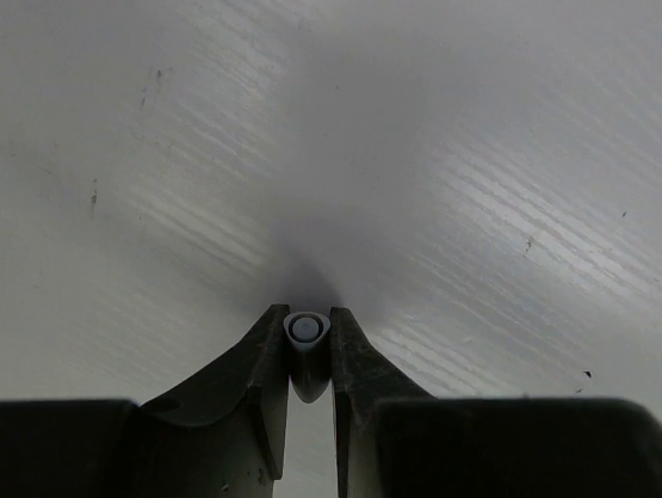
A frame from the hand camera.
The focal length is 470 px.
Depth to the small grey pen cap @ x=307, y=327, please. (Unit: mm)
121 mm.

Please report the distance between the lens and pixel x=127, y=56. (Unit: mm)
124 mm.

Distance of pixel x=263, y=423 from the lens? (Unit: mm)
82 mm.

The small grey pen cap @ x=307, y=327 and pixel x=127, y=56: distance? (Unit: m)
0.086 m.

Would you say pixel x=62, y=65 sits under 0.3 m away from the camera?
Yes.

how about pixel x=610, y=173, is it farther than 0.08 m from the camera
Yes.

